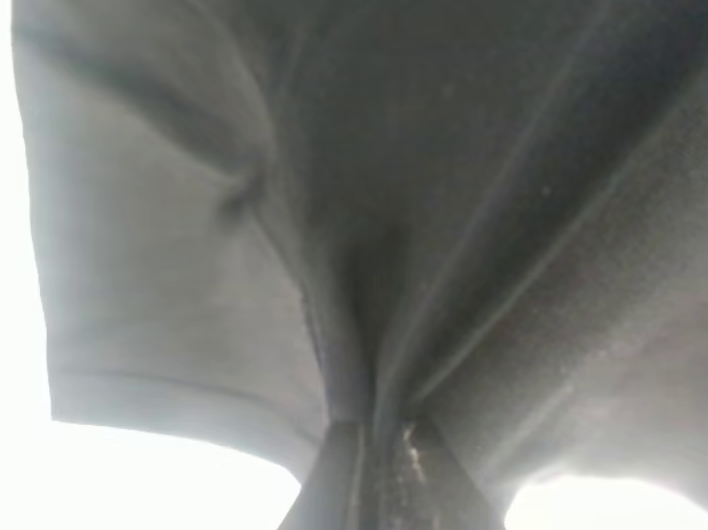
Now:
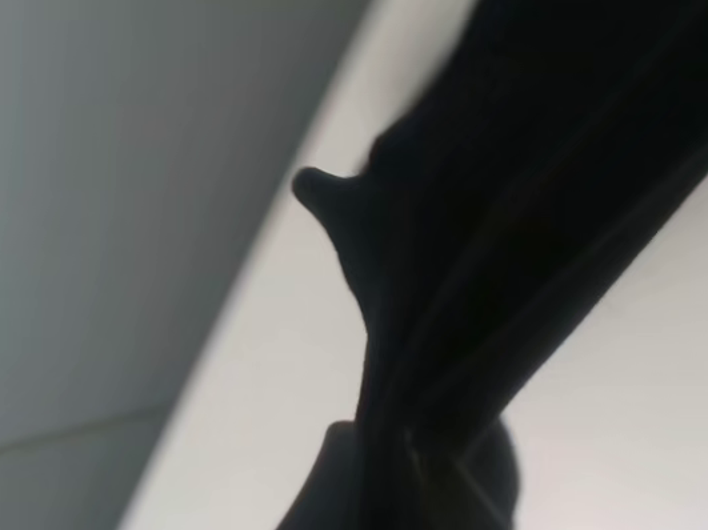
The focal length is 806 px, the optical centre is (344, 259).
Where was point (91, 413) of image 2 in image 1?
out of view
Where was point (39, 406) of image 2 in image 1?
out of view
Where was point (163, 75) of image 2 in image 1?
out of view
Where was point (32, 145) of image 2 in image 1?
out of view
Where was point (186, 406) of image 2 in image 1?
out of view
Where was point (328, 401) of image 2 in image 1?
out of view
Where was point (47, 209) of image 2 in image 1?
out of view
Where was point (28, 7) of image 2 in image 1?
out of view
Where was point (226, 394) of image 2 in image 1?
out of view
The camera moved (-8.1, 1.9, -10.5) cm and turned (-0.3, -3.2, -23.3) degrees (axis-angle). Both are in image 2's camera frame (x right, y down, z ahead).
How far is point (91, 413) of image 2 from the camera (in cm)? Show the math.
In image 1: out of view, so can't triangulate
Estimated depth: about 61.5 cm
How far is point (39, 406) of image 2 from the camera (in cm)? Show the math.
In image 1: out of view, so can't triangulate
Estimated depth: about 57.1 cm
